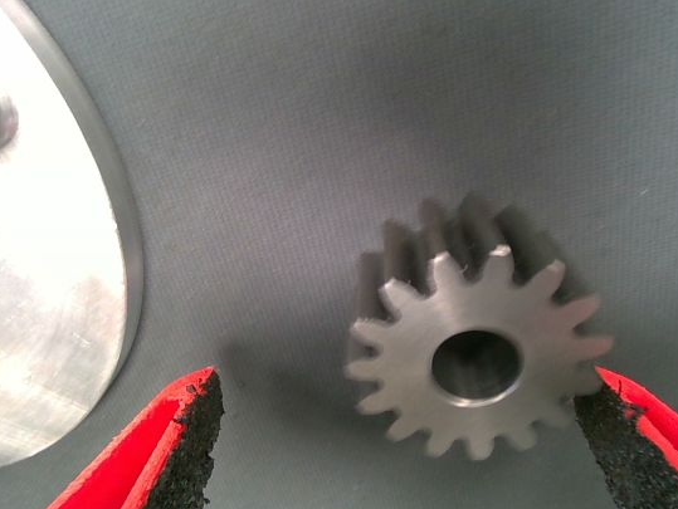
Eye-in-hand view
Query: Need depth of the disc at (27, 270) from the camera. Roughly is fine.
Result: 10 centimeters
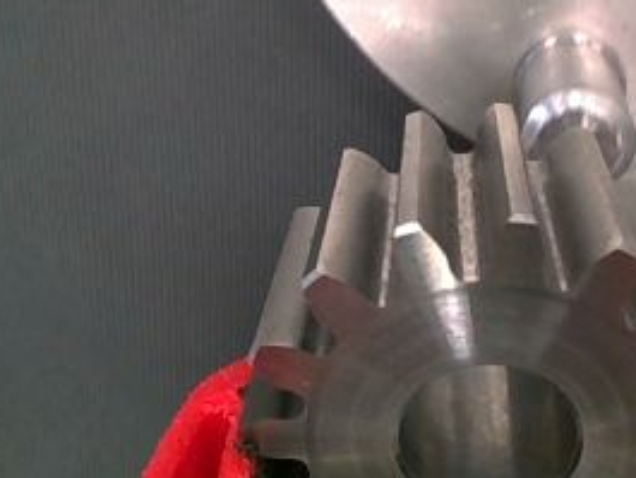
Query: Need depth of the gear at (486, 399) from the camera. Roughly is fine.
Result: 8 centimeters
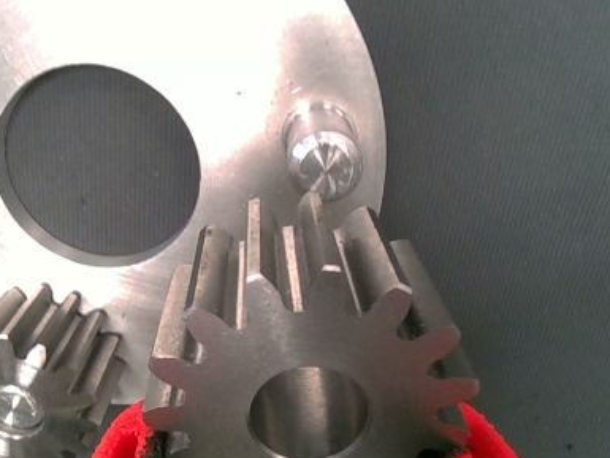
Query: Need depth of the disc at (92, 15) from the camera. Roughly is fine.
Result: 13 centimeters
